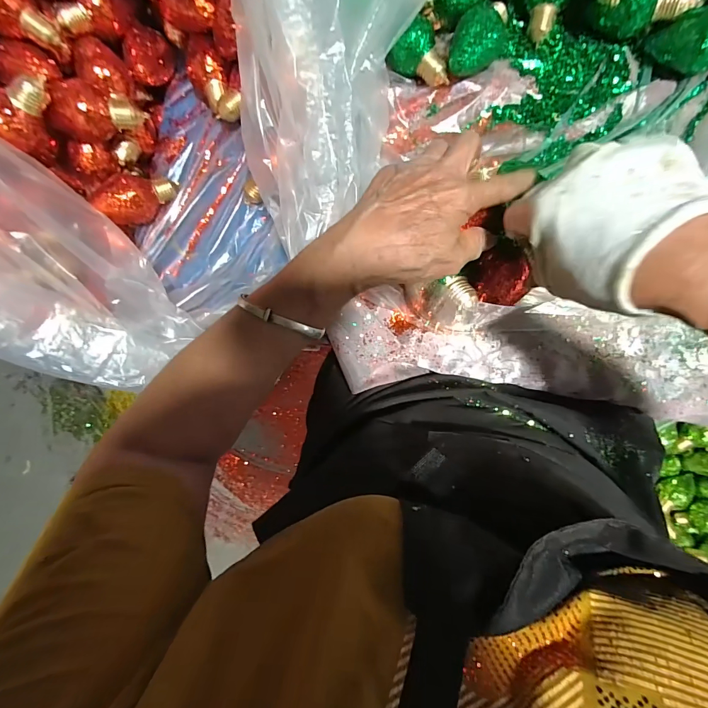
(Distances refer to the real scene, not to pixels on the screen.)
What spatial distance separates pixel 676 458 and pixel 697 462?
2.8cm

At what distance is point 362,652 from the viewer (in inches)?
5.51

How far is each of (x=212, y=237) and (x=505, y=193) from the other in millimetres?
335

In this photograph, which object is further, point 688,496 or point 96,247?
point 688,496

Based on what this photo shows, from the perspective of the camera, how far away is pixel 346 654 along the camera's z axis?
0.457 ft

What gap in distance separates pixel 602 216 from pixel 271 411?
1.080 m

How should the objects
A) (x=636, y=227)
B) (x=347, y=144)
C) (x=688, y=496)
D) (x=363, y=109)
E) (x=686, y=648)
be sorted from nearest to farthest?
(x=686, y=648) → (x=636, y=227) → (x=347, y=144) → (x=363, y=109) → (x=688, y=496)

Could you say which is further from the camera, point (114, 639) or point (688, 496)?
point (688, 496)

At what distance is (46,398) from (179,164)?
123.3cm

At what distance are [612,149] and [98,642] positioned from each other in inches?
13.02

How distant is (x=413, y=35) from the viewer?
37.9 centimetres

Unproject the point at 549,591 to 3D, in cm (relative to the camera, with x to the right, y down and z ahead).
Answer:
(8.5, 10.3, 15.8)

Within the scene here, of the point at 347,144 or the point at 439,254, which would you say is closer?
the point at 439,254

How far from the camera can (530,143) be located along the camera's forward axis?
0.393 metres

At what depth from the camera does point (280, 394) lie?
45.99 inches

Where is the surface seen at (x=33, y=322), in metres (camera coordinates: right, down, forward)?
(-0.265, -0.026, 0.301)

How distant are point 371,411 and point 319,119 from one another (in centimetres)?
27.2

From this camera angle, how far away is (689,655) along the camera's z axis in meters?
0.137

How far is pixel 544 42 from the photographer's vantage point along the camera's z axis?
1.315 ft

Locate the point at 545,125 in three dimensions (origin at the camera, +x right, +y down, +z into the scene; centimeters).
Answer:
(20.8, -24.9, 39.7)

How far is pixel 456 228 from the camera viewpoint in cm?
22.8

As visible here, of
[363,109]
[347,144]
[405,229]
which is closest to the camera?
[405,229]

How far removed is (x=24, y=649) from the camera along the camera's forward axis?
138mm
